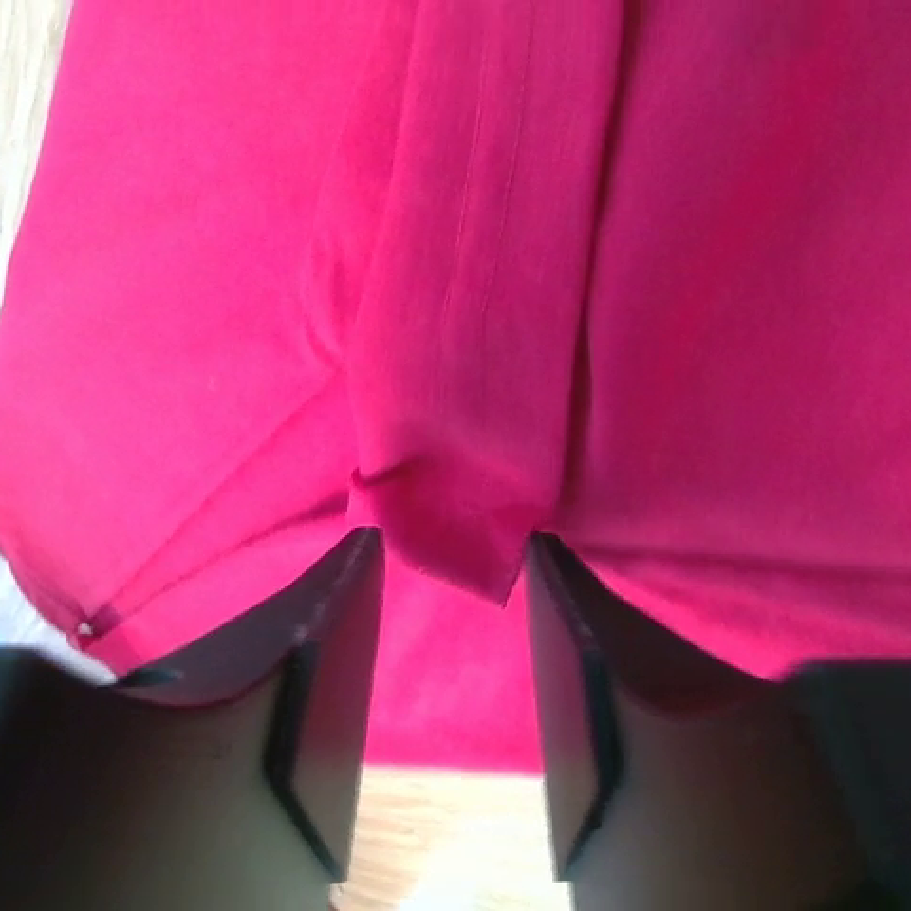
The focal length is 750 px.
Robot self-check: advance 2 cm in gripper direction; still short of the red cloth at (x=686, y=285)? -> No.
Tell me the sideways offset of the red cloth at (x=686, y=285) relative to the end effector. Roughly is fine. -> 4 cm to the right.
